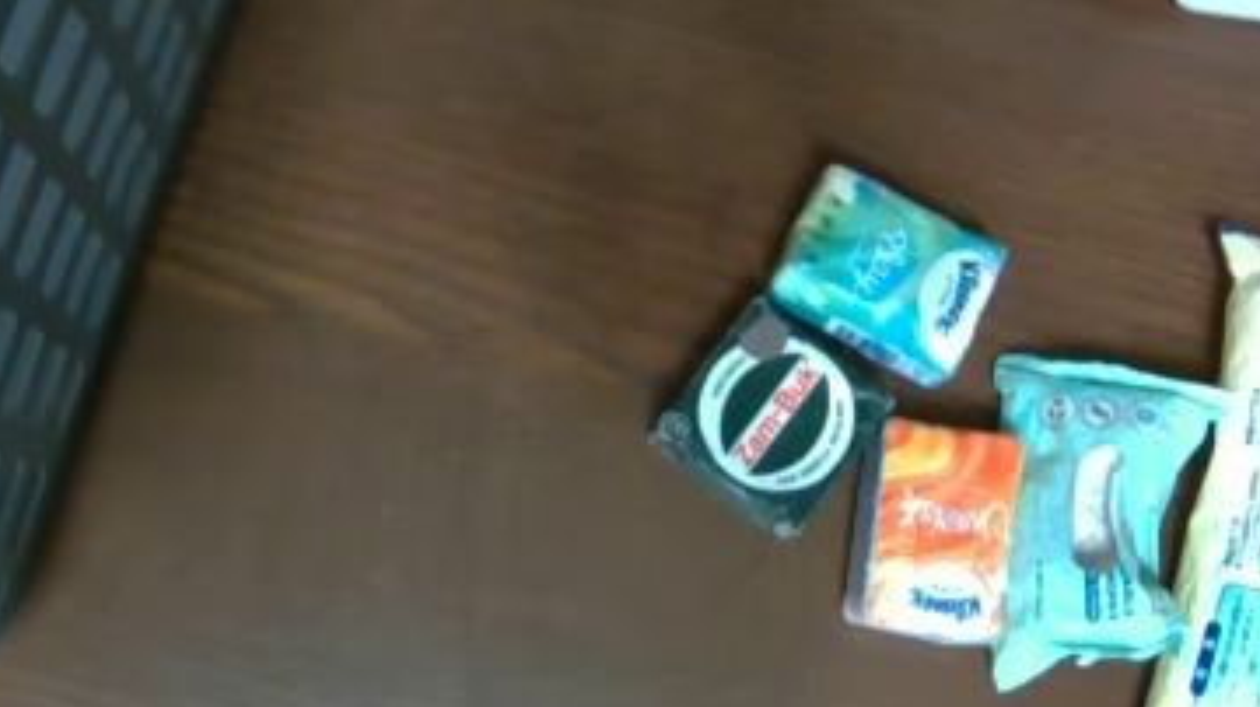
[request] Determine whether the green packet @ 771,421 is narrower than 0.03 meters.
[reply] Nope
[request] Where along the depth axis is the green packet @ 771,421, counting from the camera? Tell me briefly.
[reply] 0.404 meters.
